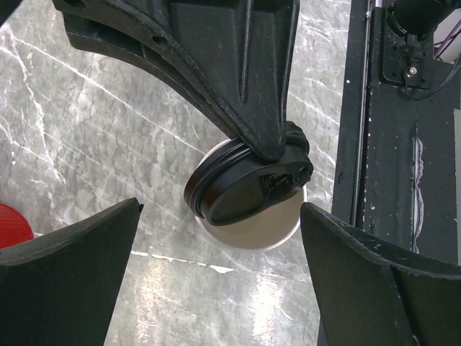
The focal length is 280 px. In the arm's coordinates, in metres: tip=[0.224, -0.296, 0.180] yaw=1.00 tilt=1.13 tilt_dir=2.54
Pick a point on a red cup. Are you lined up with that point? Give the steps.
Red cup: at (15, 227)
Going straight down, the gripper lands at: (217, 211)
Gap right in the picture ~ -0.196 m
Gap up in the picture ~ -0.006 m
Picture right, in the arm's axes = (cos(yaw), sin(yaw)) = (cos(1.00), sin(1.00)) = (0.540, 0.841)
Picture up, in the arm's axes = (-sin(yaw), cos(yaw)) = (-0.841, 0.540)
Move = gap right * picture right + gap up * picture up = -0.196 * (0.540, 0.841) + (-0.006) * (-0.841, 0.540) = (-0.101, -0.168) m
Target = tip + move = (0.224, -0.296) + (-0.101, -0.168) = (0.123, -0.464) m
Distance to move = sqrt((-0.101)**2 + (-0.168)**2) = 0.196 m
Lined up (within 0.02 m)? 0.196 >= 0.02, so no
